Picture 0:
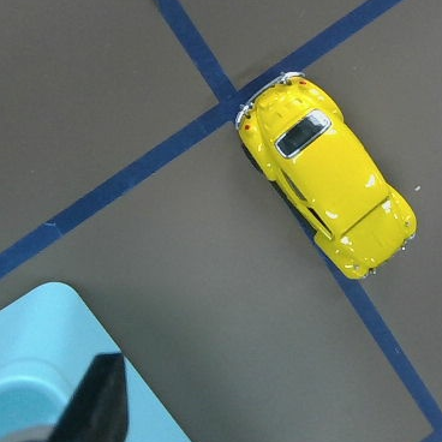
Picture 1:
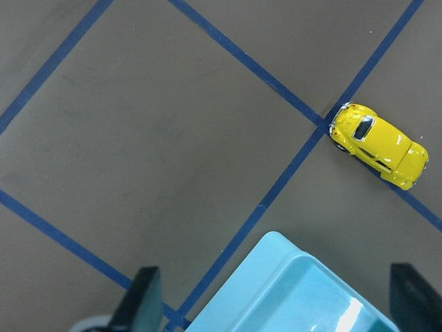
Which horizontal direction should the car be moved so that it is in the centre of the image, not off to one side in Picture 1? left
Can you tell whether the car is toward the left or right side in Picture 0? right
